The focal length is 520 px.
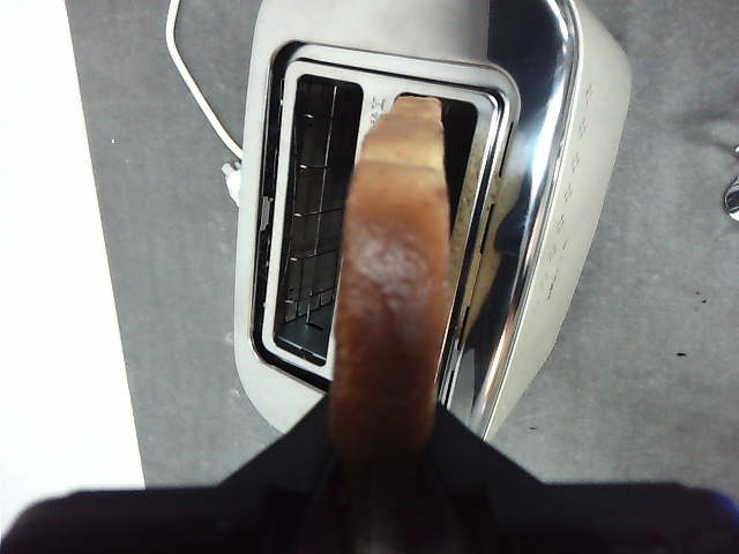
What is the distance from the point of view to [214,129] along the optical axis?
0.511 m

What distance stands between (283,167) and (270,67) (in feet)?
0.151

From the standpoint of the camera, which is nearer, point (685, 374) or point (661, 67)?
point (661, 67)

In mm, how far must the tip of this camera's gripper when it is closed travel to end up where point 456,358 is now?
98

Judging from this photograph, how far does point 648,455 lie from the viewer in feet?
1.242

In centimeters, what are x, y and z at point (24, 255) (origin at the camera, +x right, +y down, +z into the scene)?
(-38.9, -2.4, 57.9)

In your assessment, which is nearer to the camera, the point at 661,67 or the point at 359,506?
the point at 359,506

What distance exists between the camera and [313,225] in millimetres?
287

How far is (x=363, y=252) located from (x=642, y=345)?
0.343m

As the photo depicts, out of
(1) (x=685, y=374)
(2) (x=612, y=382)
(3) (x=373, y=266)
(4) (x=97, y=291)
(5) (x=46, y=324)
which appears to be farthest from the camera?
(4) (x=97, y=291)

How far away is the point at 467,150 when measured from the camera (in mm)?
209

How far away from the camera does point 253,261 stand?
279 mm

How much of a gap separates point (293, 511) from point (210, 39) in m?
0.505

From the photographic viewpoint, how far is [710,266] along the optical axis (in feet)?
1.083

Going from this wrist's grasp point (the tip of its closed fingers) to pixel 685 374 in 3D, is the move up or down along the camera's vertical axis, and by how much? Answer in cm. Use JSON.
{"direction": "down", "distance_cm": 3.8}

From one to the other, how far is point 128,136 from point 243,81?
0.188m

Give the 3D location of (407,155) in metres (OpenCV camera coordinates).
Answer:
(0.005, -0.021, 0.088)

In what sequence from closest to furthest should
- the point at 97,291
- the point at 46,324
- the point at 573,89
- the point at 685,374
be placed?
1. the point at 573,89
2. the point at 685,374
3. the point at 46,324
4. the point at 97,291

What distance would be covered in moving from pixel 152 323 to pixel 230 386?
5.40 inches

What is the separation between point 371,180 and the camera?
81 mm

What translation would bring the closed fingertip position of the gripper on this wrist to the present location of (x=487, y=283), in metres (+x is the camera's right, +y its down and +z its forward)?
(0.044, -0.025, 0.078)

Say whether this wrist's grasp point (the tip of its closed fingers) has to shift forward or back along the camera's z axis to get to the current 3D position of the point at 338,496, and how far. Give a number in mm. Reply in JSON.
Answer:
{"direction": "back", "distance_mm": 39}

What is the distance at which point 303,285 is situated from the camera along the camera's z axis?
0.292 meters

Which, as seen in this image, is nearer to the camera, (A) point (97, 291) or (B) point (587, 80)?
(B) point (587, 80)

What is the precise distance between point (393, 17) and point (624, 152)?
20.3 centimetres

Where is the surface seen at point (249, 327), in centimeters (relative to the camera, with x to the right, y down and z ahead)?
(-7.2, 2.8, 29.3)

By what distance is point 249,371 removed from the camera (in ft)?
0.981
